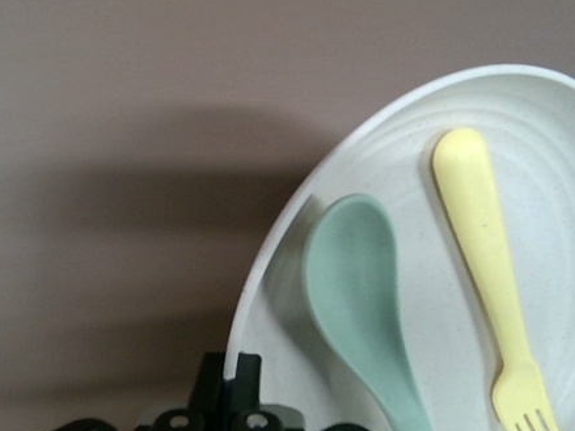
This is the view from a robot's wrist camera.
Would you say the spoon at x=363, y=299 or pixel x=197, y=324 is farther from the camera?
pixel x=197, y=324

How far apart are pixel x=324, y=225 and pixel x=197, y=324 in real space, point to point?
108 millimetres

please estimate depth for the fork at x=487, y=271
203 millimetres

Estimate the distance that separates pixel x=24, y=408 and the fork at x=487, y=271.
204 millimetres

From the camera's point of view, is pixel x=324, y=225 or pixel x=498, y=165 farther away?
pixel x=498, y=165

